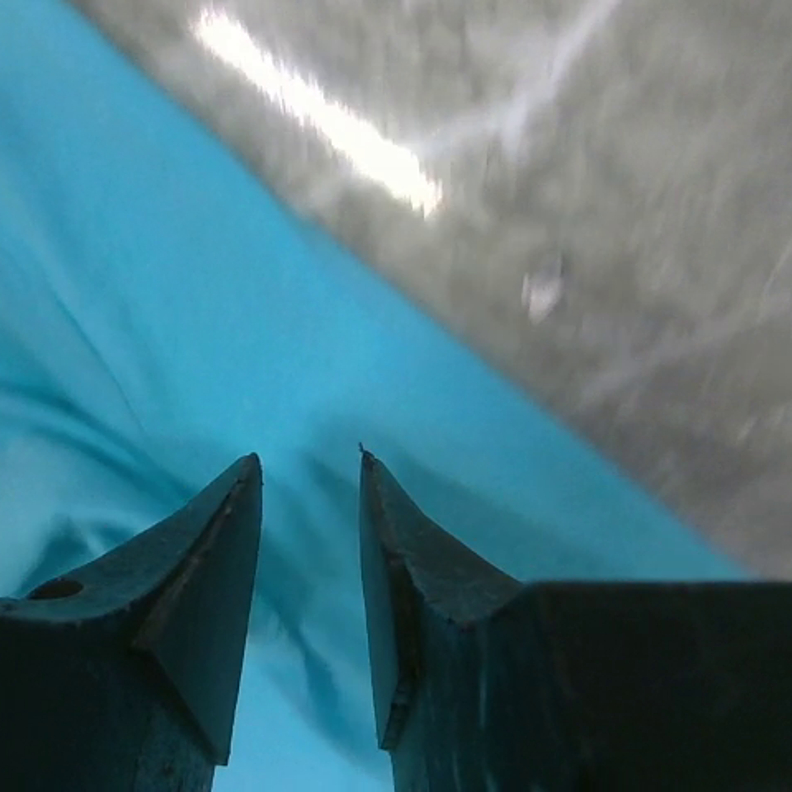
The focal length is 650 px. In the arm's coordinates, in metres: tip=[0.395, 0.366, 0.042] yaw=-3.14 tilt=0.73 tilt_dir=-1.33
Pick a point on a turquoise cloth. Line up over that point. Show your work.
Turquoise cloth: pixel (60, 309)
Going straight down, the gripper lands at: (327, 451)
Error right in the image ≈ -0.072 m
Error up in the image ≈ 0.037 m
Image right, in the arm's axes = (cos(yaw), sin(yaw)) = (cos(-3.14), sin(-3.14)) = (-1.000, -0.002)
Image up, in the arm's axes = (-sin(yaw), cos(yaw)) = (0.002, -1.000)
Move = error right × image right + error up × image up = -0.072 × (-1.000, -0.002) + 0.037 × (0.002, -1.000) = (0.072, -0.037) m
Target = tip + move = (0.395, 0.366) + (0.072, -0.037) = (0.467, 0.329) m
Length of the move = √(0.072² + (-0.037)²) = 0.081 m
Already lined up (within 0.02 m)? 0.081 ≥ 0.02, so no
